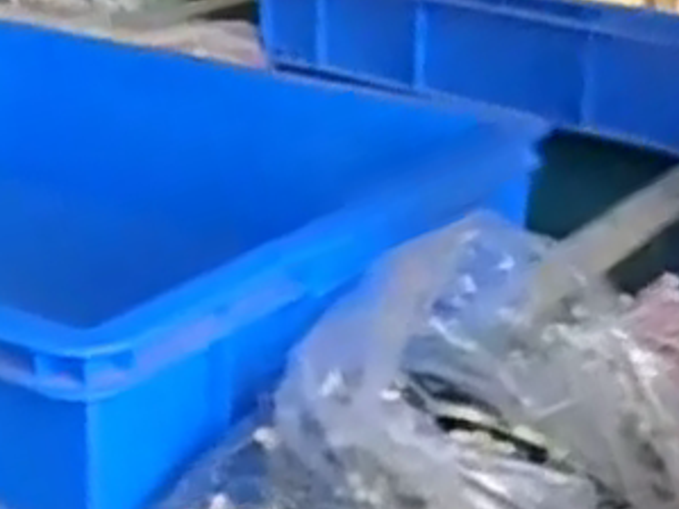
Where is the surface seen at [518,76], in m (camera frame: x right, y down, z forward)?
(0.150, -0.149, 1.254)

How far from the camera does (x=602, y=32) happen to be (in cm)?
116.8

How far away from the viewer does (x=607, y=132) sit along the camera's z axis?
120.2 centimetres

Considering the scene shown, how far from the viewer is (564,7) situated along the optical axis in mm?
1189

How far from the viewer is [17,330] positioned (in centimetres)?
60.3

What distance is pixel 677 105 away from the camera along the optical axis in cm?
116.6

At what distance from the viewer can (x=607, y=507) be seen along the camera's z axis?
0.667 metres

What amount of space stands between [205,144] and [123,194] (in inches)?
2.75

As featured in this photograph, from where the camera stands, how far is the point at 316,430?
2.072 feet

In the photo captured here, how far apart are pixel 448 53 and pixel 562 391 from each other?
0.641 meters

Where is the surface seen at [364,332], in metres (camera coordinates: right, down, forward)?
(0.011, 0.034, 0.653)

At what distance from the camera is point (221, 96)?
1040 millimetres

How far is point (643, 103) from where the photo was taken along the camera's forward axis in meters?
1.188

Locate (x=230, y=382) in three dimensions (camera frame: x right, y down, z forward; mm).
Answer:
(-49, 57, 675)
